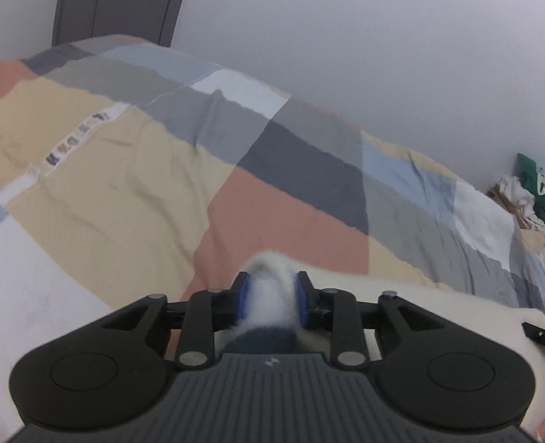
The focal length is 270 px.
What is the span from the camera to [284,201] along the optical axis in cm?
31.7

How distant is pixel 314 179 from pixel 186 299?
25.3 centimetres

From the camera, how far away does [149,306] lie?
8.7 cm

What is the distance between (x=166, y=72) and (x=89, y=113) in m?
0.216

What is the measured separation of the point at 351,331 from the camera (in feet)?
0.243

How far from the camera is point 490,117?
0.743 m

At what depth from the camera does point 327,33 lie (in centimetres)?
74.1

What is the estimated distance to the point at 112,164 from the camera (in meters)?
0.251

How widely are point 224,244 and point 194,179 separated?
90 millimetres

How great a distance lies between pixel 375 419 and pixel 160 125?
1.249ft

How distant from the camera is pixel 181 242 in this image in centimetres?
22.0

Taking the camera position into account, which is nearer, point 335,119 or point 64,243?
point 64,243

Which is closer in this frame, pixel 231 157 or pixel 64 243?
pixel 64 243

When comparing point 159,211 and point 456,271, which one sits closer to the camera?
point 159,211

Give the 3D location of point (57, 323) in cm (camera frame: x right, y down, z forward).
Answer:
(-15.2, 7.2, 13.2)

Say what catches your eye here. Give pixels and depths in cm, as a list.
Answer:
- grey wall [345,45]: 75.5 cm
- patchwork bedspread [130,192]: 23.6 cm

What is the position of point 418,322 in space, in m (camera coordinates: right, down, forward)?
(0.053, 0.037, 0.081)

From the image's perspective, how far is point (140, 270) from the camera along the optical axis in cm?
19.1
